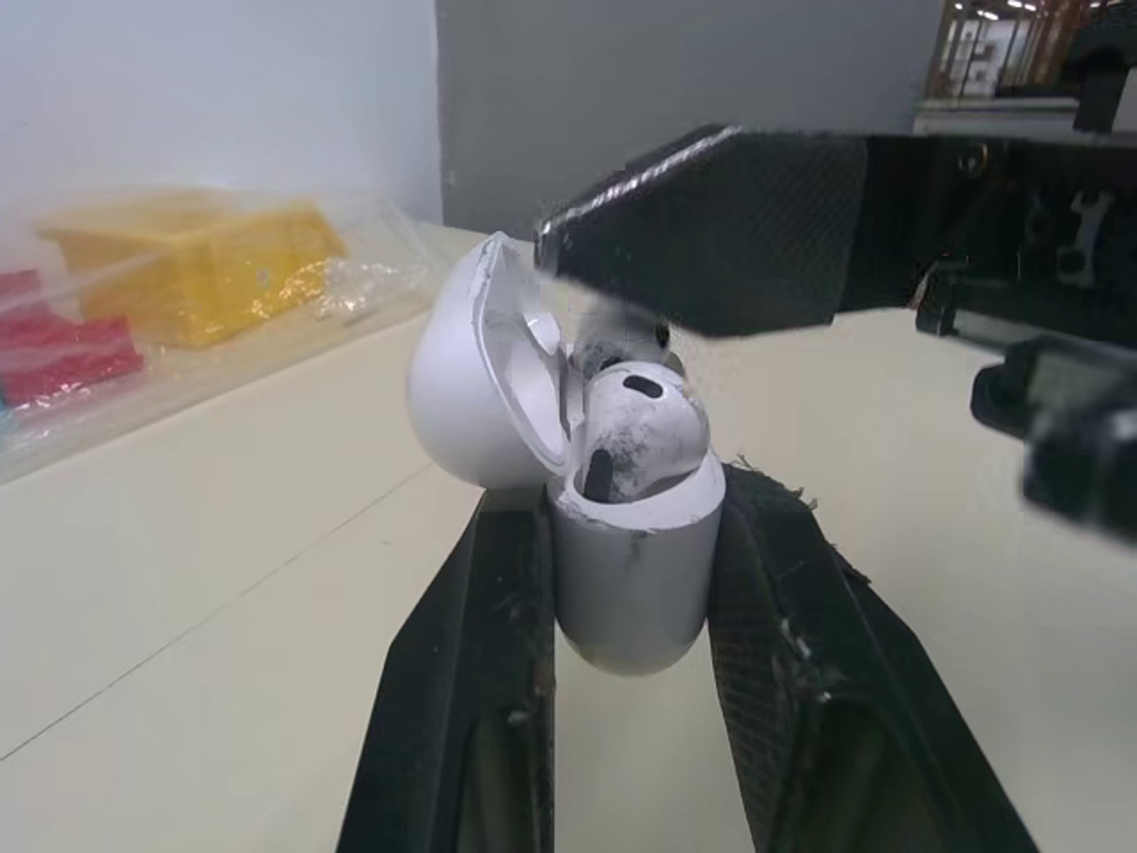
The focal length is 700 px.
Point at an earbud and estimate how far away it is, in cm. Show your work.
Pixel: (645, 425)
Endpoints: (584, 430), (707, 437)
Apparent span = √((707 − 584)² + (437 − 430)²) = 123 px
Actual span ≈ 1.3 cm
Distance = focal length × actual span / apparent span = 700 × 1.3 / 123 = 7.4 cm
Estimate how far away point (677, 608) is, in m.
0.076
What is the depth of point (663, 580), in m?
0.073
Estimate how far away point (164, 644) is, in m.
0.231
